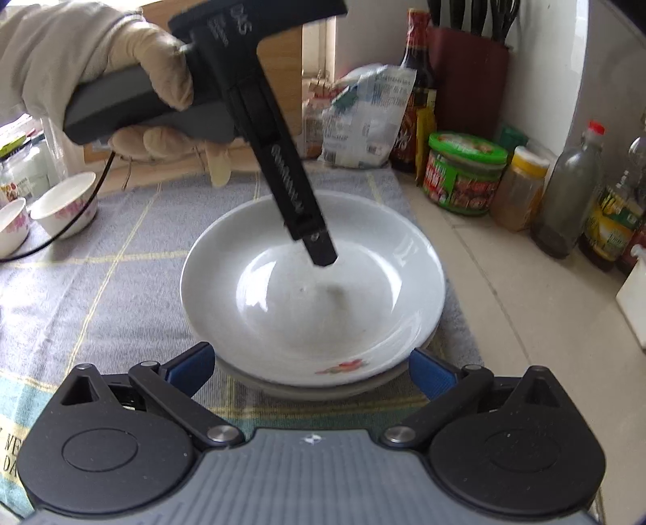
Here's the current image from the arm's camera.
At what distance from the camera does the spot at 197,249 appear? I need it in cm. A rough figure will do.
22

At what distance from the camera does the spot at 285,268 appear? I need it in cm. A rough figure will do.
25

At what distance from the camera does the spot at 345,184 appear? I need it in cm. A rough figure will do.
37

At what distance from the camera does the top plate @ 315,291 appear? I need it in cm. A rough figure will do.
23

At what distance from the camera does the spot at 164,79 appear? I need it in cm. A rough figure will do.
12

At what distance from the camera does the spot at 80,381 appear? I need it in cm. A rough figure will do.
7

